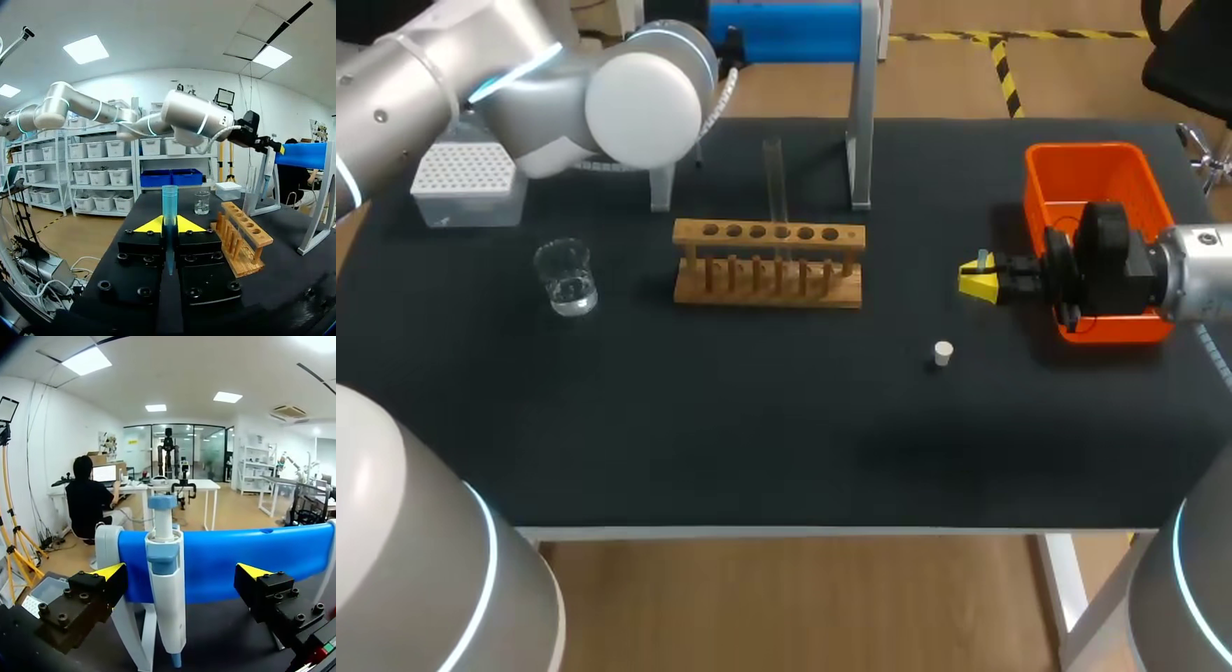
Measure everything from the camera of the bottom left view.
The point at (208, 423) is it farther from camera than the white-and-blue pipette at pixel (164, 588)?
Yes
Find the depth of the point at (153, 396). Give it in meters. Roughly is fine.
2.96 m
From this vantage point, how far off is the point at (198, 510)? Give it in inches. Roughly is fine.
115 in
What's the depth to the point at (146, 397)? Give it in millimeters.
3050 mm
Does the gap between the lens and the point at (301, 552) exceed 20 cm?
No
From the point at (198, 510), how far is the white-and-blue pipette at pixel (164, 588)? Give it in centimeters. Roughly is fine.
291 cm
